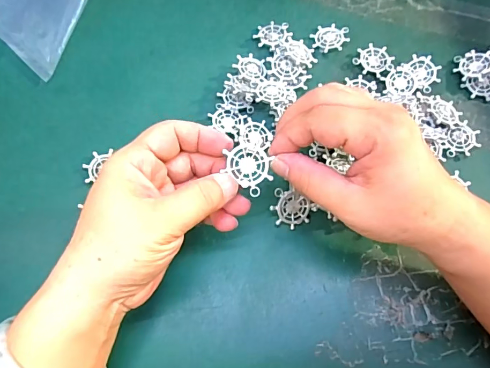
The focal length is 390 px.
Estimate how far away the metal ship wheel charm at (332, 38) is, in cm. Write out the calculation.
Edge pixels: (310, 37), (349, 37)
True size ≈ 3.5 cm
Size in pixels = 349 − 310 = 39 px
Distance from the camera = focal length × true size ÷ size in pixels = 390 × 3.5 ÷ 39 = 35.0 cm
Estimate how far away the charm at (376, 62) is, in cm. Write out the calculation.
Edge pixels: (353, 58), (392, 68)
True size ≈ 3.6 cm
Size in pixels = √((392 − 353)² + (68 − 58)²) = 40 px
Distance from the camera = focal length × true size ÷ size in pixels = 390 × 3.6 ÷ 40 = 35.1 cm
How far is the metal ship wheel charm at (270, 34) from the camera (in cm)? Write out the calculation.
Edge pixels: (258, 46), (287, 23)
True size ≈ 3.3 cm
Size in pixels = √((287 − 258)² + (46 − 23)²) = 37 px
Distance from the camera = focal length × true size ÷ size in pixels = 390 × 3.3 ÷ 37 = 34.8 cm
